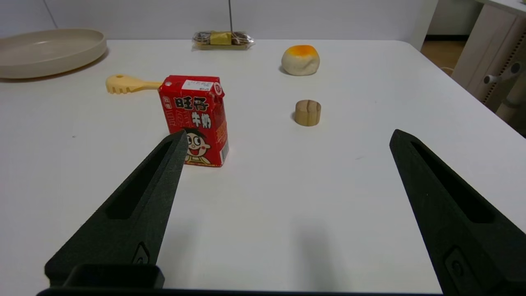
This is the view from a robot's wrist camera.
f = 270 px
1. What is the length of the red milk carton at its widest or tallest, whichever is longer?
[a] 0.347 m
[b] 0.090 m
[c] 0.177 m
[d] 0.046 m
b
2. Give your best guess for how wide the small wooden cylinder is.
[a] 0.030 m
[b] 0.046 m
a
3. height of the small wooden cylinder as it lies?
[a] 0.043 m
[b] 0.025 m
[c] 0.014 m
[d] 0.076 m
b
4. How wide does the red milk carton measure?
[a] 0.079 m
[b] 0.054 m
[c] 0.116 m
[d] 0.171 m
b
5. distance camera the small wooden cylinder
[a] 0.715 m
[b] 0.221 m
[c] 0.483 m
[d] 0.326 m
d
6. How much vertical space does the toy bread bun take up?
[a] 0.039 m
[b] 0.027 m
a
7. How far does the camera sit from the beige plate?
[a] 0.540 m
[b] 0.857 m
a
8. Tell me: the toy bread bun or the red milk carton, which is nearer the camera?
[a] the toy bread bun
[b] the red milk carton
b
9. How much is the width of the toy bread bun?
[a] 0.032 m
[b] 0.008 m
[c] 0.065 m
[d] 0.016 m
c
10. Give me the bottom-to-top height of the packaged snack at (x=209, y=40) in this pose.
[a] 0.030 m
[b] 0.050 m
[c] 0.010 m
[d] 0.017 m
a
